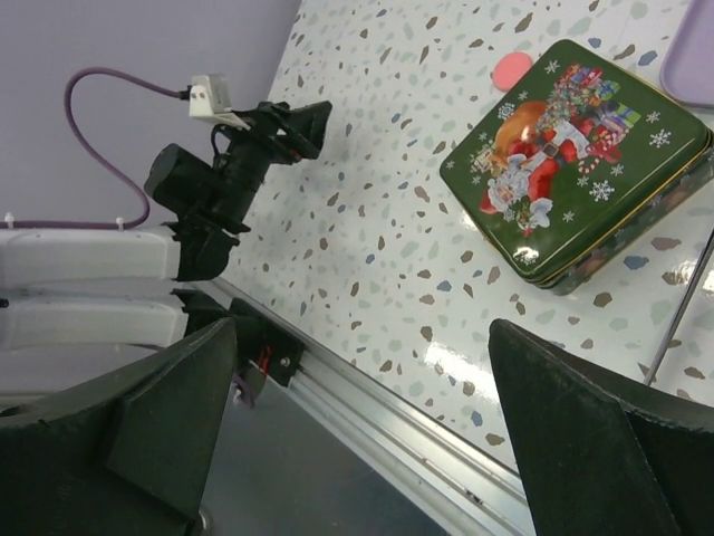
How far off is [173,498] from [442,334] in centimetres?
41.2

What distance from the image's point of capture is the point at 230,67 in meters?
0.812

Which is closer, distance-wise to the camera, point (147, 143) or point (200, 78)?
point (200, 78)

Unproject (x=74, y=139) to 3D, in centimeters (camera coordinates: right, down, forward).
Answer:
(-45.9, -21.4, 68.3)

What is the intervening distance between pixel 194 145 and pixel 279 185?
0.203 m

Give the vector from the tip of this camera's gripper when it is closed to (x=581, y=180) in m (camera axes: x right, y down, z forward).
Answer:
(0.177, -0.095, 0.205)

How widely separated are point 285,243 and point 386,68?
0.304m

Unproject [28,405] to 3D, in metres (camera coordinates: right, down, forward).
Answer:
(-0.060, 0.023, 0.077)

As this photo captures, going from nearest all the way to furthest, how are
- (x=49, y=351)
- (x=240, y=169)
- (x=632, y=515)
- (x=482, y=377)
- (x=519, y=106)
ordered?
(x=632, y=515)
(x=519, y=106)
(x=482, y=377)
(x=240, y=169)
(x=49, y=351)

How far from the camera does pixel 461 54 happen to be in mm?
544

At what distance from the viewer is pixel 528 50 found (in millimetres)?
483

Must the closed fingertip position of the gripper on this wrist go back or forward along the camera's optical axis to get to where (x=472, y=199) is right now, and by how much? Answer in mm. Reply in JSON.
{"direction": "forward", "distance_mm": 273}

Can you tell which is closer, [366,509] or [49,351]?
[366,509]

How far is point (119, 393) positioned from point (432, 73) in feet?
1.903

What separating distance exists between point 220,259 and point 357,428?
26.9cm

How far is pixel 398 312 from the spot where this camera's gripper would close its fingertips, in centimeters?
38.9

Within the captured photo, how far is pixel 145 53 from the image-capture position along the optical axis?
2.334 ft

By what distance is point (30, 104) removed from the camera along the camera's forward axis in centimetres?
63.4

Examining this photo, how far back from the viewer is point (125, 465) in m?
0.080

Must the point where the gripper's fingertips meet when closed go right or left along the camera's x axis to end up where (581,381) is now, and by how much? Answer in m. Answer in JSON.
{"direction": "right", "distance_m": 0.046}

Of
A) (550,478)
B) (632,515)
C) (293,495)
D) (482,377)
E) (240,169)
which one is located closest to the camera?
(632,515)

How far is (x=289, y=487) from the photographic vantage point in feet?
1.947

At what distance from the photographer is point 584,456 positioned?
0.280 ft

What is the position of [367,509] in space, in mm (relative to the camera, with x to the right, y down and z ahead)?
(2, 272, 505)

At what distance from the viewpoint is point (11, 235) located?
0.415 metres

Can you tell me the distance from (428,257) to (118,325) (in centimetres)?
37.1

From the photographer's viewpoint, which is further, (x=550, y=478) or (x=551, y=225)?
(x=551, y=225)
